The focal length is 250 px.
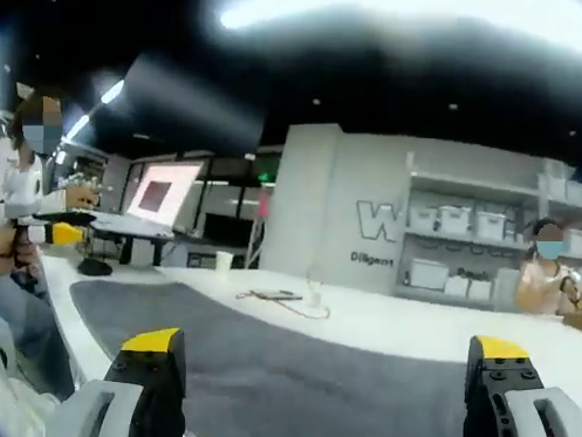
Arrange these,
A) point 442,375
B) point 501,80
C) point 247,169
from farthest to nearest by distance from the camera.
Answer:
point 247,169
point 501,80
point 442,375

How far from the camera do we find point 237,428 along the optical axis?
15.3cm

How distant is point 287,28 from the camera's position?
5.767ft

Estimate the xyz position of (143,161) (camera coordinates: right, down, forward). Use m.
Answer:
(-3.791, -1.451, 5.397)

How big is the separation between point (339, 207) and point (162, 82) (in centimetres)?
257.2

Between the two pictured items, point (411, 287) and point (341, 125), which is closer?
point (411, 287)

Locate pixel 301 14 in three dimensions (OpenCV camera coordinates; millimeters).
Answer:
(26, -1720, 1569)

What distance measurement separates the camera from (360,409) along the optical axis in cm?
20.0

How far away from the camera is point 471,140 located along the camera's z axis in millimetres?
2410

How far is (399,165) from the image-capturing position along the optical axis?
280.2 centimetres

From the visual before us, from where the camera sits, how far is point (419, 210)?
218.4 cm

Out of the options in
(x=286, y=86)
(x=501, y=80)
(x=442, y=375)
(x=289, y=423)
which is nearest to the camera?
(x=289, y=423)

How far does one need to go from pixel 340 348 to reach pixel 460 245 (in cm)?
264.7

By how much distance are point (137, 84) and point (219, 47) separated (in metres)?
0.352

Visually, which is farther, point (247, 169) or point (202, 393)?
point (247, 169)

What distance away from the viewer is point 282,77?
2480mm

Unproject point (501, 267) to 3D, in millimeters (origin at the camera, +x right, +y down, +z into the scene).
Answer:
(2365, 557, 2018)

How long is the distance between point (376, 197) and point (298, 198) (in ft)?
3.147

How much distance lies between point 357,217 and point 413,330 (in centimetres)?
243.6

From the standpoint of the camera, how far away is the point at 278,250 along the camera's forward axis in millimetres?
3037

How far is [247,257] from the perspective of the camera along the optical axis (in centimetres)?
310.1

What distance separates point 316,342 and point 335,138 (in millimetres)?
2941
